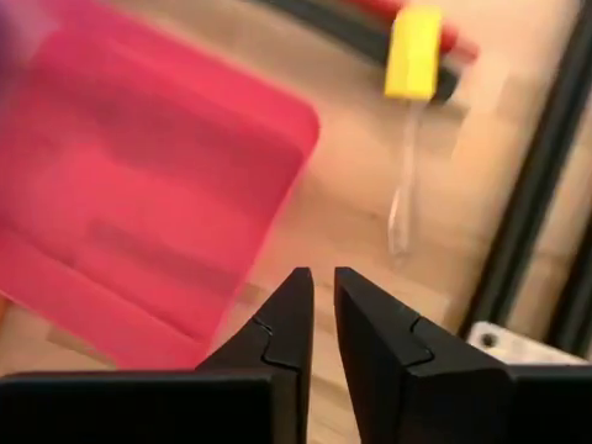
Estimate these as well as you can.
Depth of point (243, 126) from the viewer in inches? ~11.6 inches.
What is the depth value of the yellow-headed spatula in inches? ~10.5 inches.
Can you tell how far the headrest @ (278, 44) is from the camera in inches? No headrest in view.
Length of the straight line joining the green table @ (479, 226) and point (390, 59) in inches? Can't see any green table.
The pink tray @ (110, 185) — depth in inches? ~11.8 inches.
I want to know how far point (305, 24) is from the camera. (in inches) ~11.2 inches.
